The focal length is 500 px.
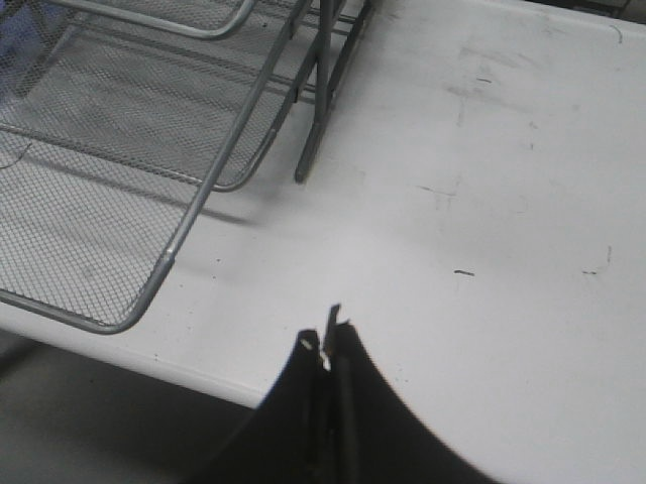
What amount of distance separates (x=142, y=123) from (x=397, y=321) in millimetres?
281

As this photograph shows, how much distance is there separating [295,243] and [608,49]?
388 millimetres

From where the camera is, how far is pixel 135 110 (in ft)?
1.486

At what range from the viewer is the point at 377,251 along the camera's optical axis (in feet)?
1.297

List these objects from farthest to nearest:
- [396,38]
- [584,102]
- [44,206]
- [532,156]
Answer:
[396,38] > [584,102] > [532,156] > [44,206]

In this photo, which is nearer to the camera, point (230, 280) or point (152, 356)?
point (152, 356)

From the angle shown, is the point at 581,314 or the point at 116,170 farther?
the point at 116,170

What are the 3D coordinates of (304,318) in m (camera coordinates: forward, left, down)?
(0.367, 0.011, 0.065)

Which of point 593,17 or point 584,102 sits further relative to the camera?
point 593,17

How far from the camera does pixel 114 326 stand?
26.9cm

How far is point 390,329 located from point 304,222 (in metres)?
0.111

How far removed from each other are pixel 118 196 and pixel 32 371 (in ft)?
2.381

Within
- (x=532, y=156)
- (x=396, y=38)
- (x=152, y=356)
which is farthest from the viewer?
(x=396, y=38)

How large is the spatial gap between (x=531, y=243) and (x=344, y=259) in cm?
15.1

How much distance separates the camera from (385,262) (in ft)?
1.283

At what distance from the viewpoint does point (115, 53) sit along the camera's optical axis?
485 millimetres

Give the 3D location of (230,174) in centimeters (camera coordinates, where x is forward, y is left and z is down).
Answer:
(37.7, 6.8, -4.2)

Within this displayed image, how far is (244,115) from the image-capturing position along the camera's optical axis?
1.009ft

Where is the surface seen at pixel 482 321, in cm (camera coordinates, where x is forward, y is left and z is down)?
(36.7, -12.0, 6.7)

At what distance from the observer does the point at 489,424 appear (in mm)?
332

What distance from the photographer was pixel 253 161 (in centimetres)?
36.5

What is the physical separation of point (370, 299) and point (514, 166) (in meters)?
0.182

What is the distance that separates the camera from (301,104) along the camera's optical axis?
1.543ft
